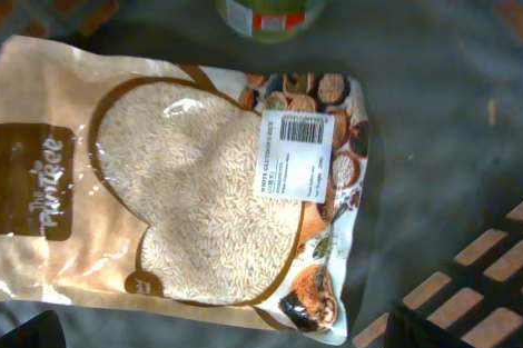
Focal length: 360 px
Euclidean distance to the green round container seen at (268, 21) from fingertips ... 0.160 m
